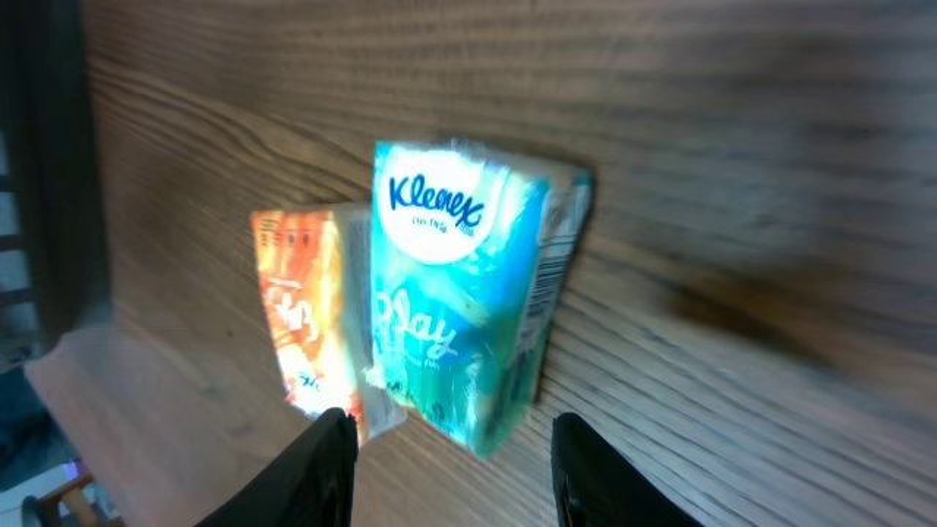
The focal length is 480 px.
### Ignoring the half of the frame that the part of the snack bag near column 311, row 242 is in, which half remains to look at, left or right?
Right

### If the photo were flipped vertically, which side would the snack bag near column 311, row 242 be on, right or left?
Left

